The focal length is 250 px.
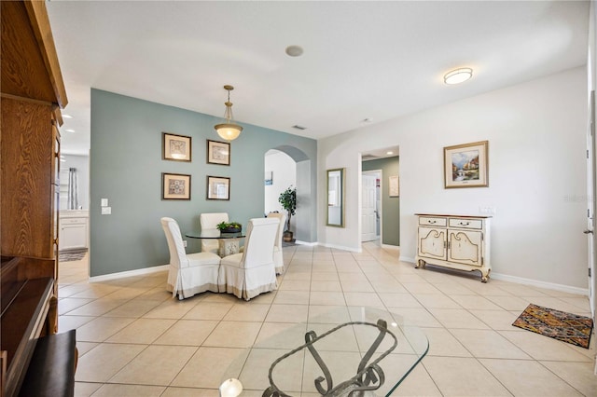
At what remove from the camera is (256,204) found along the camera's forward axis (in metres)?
5.51

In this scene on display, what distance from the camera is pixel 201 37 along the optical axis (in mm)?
2576

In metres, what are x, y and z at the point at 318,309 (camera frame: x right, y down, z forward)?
(0.21, 1.19, 2.68)

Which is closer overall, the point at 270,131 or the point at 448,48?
the point at 448,48

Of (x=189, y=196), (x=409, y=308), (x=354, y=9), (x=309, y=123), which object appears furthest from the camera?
(x=309, y=123)

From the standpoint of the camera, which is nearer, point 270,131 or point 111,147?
point 111,147

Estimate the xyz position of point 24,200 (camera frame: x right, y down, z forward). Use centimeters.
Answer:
(-166, 1, 153)

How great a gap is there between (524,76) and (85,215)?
904 centimetres

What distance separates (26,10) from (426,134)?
5072mm

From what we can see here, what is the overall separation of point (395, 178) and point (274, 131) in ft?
10.7

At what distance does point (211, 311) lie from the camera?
8.84 feet

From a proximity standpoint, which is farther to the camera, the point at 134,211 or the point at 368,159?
the point at 368,159

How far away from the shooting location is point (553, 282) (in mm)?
3350

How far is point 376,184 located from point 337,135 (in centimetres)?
239

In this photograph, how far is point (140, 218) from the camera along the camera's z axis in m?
4.11

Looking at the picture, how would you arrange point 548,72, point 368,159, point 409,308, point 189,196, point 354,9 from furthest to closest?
point 368,159
point 189,196
point 548,72
point 409,308
point 354,9

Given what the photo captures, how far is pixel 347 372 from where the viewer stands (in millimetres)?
1335

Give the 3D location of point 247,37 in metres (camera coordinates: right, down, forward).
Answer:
(-0.52, -1.65, 2.58)

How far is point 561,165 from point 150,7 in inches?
197

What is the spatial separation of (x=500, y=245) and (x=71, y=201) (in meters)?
10.7

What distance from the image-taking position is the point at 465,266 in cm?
385

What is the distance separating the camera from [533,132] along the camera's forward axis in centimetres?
353

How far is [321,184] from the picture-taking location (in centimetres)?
680
